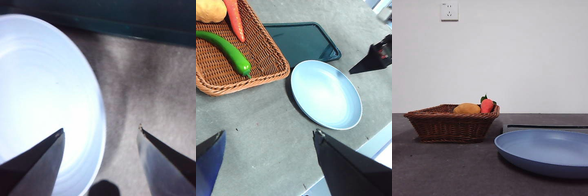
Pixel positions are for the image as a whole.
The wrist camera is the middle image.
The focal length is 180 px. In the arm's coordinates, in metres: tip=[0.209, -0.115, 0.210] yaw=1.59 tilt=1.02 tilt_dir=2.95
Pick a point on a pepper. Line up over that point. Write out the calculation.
Pepper: pixel (220, 45)
Going straight down, the gripper lands at: (228, 188)
Offset right in the image ~ -0.058 m
Offset up in the image ~ 0.259 m
Image right, in the arm's axes = (cos(yaw), sin(yaw)) = (cos(1.59), sin(1.59)) = (-0.019, 1.000)
Image up, in the arm's axes = (-sin(yaw), cos(yaw)) = (-1.000, -0.019)
Move = offset right * image right + offset up * image up = -0.058 * (-0.019, 1.000) + 0.259 * (-1.000, -0.019) = (-0.258, -0.063) m
Target = tip + move = (0.209, -0.115) + (-0.258, -0.063) = (-0.049, -0.178) m
Distance to move = sqrt((-0.258)**2 + (-0.063)**2) = 0.266 m
Lined up to begin with (within 0.02 m)? 0.266 >= 0.02, so no
